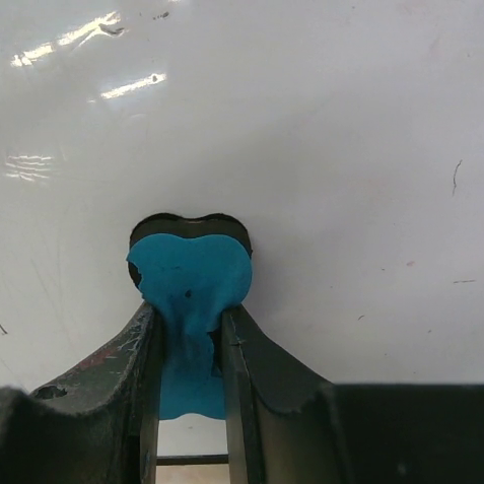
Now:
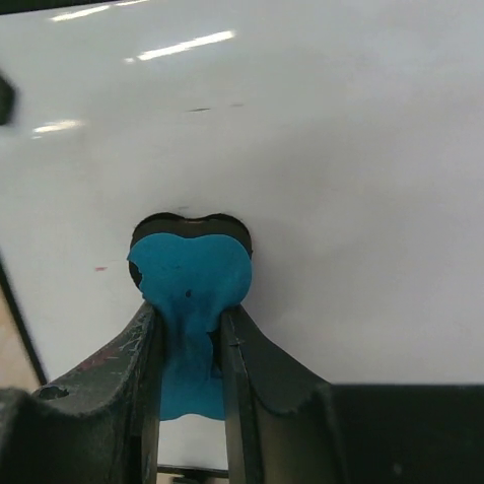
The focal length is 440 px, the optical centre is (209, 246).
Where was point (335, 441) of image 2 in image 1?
on the gripper
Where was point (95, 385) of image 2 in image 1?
on the gripper
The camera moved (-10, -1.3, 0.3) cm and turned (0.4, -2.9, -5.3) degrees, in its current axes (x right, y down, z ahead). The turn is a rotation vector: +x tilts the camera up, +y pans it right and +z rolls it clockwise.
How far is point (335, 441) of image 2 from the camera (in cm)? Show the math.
Match in image 1: it moves with the camera, so can't triangulate
Depth by eye ≈ 3.7 cm
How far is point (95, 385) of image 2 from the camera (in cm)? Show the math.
Match in image 1: it moves with the camera, so can't triangulate
Depth by eye ≈ 8.0 cm
